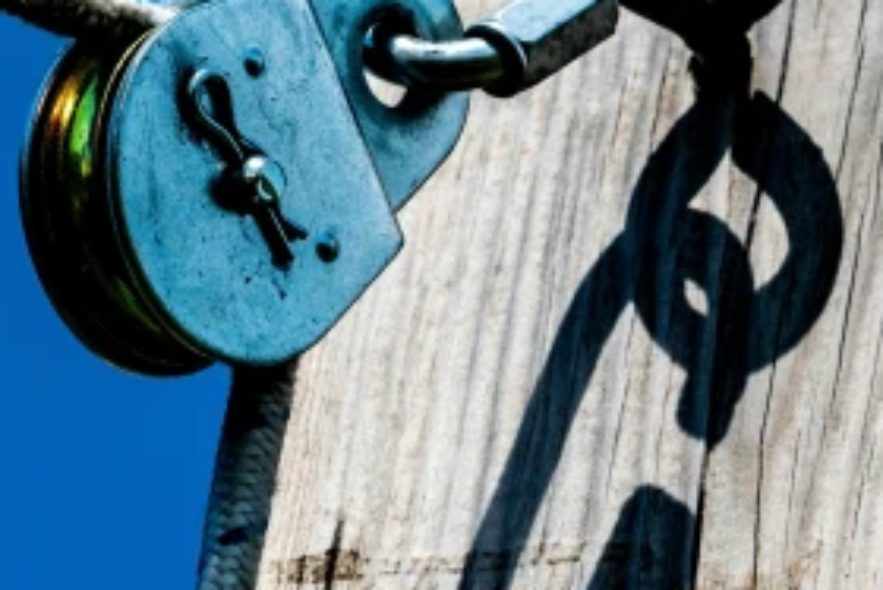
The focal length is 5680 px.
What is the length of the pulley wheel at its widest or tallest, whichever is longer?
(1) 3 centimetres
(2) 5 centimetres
(2) 5 centimetres

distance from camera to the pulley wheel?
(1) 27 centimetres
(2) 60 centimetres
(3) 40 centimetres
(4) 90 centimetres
(4) 90 centimetres

